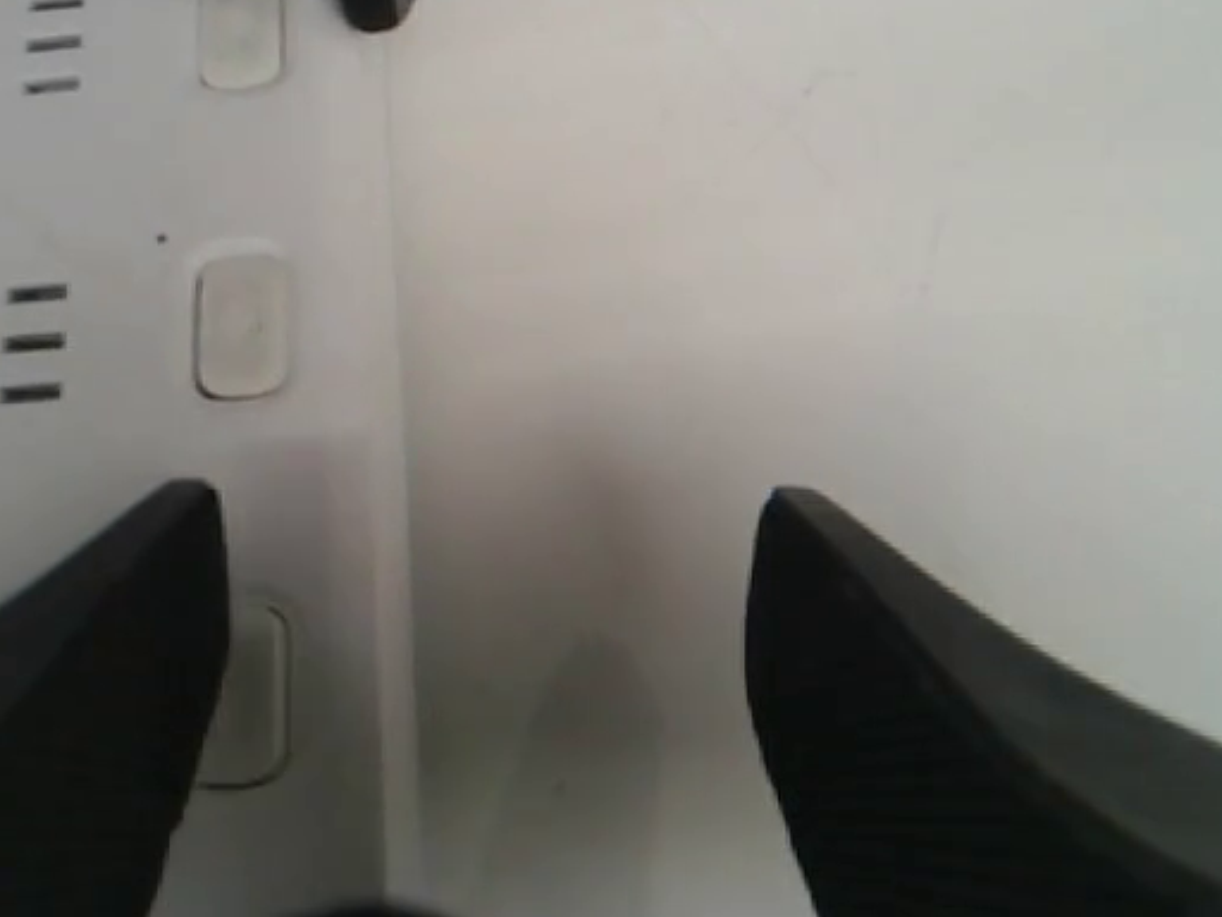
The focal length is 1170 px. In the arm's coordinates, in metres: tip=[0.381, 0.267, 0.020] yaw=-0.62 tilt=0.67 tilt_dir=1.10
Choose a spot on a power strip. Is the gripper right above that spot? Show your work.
Power strip: pixel (106, 268)
Spot straight below the gripper: (509, 641)
Gap right in the image ≈ -0.049 m
Gap up in the image ≈ 0.043 m
Image right, in the arm's axes = (cos(yaw), sin(yaw)) = (cos(-0.62), sin(-0.62)) = (0.814, -0.581)
Image up, in the arm's axes = (-sin(yaw), cos(yaw)) = (0.581, 0.814)
Move = gap right · image right + gap up · image up = -0.049 · (0.814, -0.581) + 0.043 · (0.581, 0.814) = (-0.015, 0.063) m
Target = tip + move = (0.381, 0.267) + (-0.015, 0.063) = (0.366, 0.330) m
Length of the move = √((-0.015)² + 0.063²) = 0.065 m
Lined up (within 0.02 m)? 0.065 ≥ 0.02, so no
